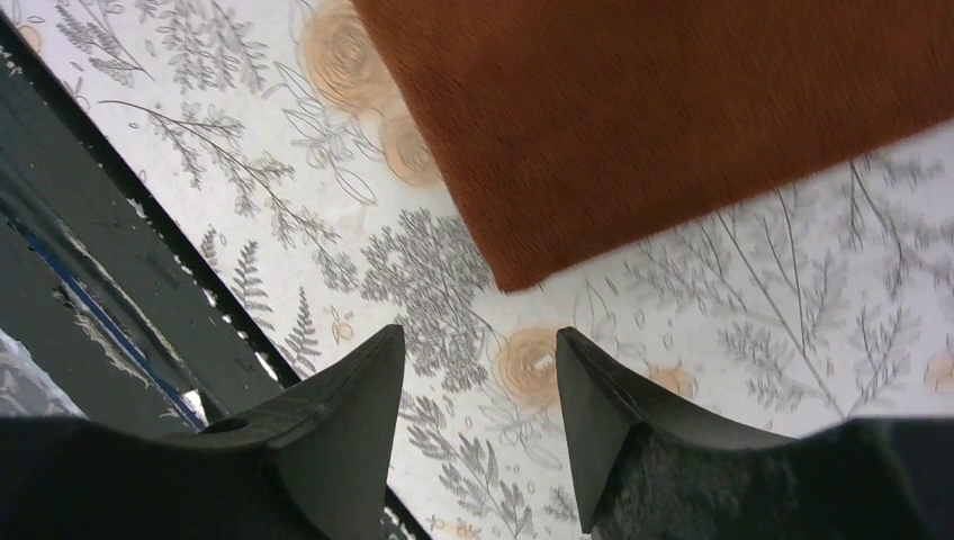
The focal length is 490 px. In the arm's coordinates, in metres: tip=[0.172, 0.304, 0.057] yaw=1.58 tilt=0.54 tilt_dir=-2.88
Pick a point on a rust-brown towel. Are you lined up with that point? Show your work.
Rust-brown towel: at (614, 115)
Going straight down, the gripper lands at: (498, 277)
Offset right in the image ≈ 0.039 m
Offset up in the image ≈ 0.062 m
Image right, in the arm's axes = (cos(yaw), sin(yaw)) = (cos(1.58), sin(1.58)) = (-0.009, 1.000)
Image up, in the arm's axes = (-sin(yaw), cos(yaw)) = (-1.000, -0.009)
Move = offset right · image right + offset up · image up = 0.039 · (-0.009, 1.000) + 0.062 · (-1.000, -0.009) = (-0.062, 0.038) m
Goal = tip + move = (0.172, 0.304) + (-0.062, 0.038) = (0.110, 0.342) m
Distance to move = √((-0.062)² + 0.038²) = 0.073 m
Lined up (within 0.02 m)? 0.073 ≥ 0.02, so no
